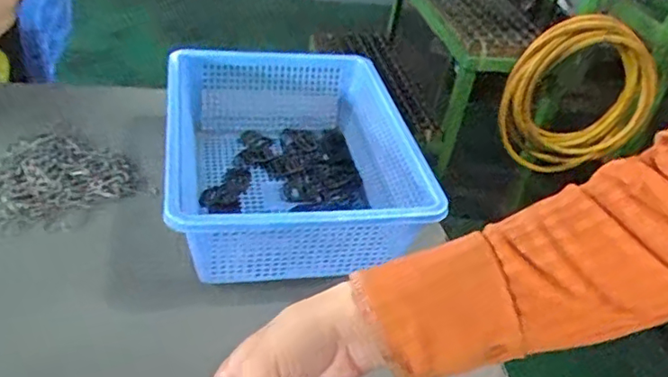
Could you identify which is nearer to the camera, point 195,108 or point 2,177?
point 2,177

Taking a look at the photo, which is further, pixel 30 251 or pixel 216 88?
pixel 216 88

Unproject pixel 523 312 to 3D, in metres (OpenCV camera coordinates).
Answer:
(0.104, 0.068, 0.315)

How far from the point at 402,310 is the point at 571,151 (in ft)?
4.506

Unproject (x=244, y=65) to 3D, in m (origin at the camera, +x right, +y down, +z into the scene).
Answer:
(-0.107, -0.147, 0.688)

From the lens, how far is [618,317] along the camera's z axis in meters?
0.315

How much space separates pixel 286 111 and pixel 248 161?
0.093m

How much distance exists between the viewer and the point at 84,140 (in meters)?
0.662

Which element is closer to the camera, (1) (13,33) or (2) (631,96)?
(1) (13,33)

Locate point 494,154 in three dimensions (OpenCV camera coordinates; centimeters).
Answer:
(46.1, -9.7, 164.5)

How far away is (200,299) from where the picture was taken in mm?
523

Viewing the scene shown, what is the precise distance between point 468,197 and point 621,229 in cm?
138.5

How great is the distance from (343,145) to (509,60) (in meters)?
0.902

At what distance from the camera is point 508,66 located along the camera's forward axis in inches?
58.16

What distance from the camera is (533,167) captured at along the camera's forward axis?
1.634 metres

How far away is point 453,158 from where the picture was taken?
156.5cm

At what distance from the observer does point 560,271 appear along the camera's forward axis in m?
0.311

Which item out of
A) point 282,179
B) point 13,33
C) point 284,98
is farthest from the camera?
point 13,33

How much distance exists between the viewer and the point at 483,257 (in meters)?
0.323

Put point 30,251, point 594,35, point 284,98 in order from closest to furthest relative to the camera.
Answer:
point 30,251 → point 284,98 → point 594,35

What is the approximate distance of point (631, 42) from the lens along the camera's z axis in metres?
1.411

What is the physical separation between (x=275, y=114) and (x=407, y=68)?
1.632m

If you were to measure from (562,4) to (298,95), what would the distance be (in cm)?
187.6
